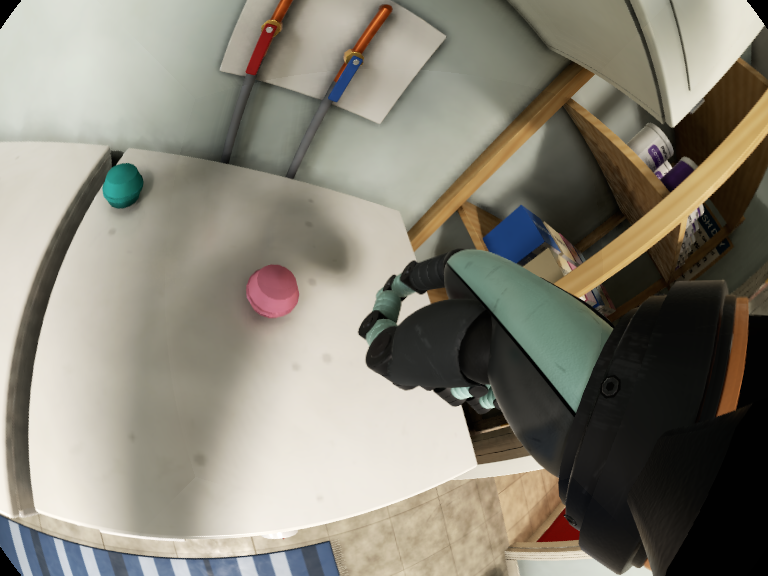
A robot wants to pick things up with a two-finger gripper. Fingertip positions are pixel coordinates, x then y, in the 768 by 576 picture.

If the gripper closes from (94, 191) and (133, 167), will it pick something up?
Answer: No

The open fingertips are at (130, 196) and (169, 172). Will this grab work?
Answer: No

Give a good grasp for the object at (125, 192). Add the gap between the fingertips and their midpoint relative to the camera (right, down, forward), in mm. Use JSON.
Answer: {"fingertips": [[102, 202], [144, 177]], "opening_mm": 75, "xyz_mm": [-354, -135, 245]}

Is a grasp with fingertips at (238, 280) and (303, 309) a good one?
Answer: Yes

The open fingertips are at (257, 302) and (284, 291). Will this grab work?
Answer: No

